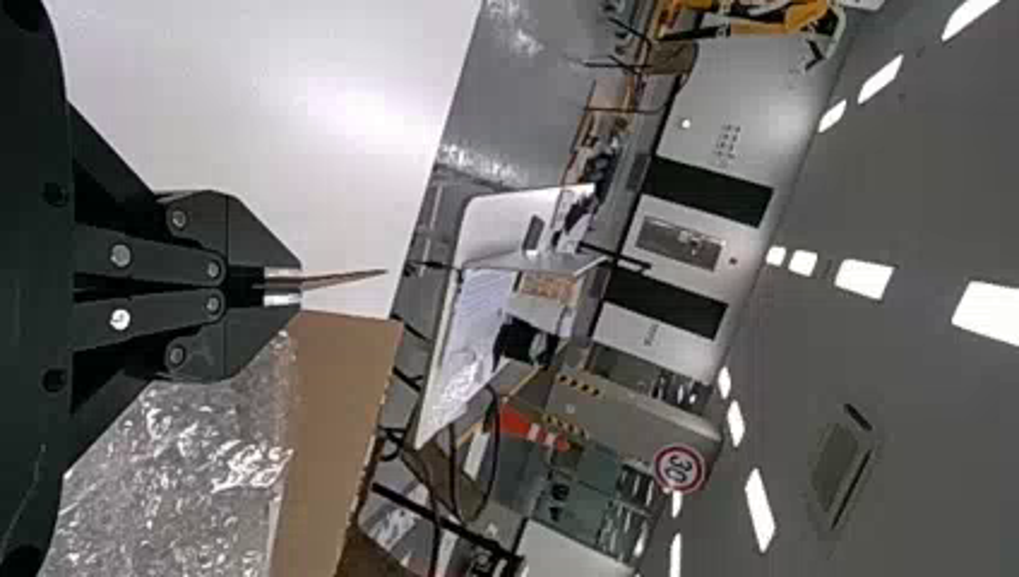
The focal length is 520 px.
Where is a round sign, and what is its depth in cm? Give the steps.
Position in the image: (676, 460)
Endpoints: (654, 468), (705, 468)
Size in pixels = 705 - 654 = 51 px
True size ~ 44.0 cm
Depth = focal length * true size / size in pixels = 520 * 44.0 / 51 = 448.6 cm
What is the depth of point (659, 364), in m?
10.101
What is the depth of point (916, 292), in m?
3.585
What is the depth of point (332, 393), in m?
0.296
